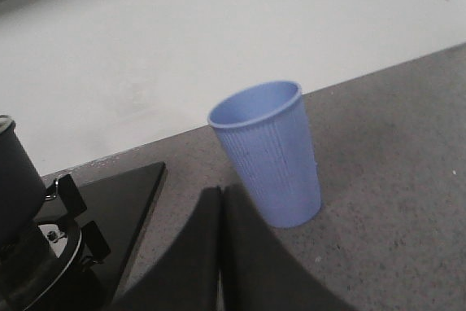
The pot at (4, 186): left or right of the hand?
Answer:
left
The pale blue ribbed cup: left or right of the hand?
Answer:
right
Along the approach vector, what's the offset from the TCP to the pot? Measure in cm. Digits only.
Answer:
20.4
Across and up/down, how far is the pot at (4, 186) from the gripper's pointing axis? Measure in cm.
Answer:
19.2 left; 11.7 down
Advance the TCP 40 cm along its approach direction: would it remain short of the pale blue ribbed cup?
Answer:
no
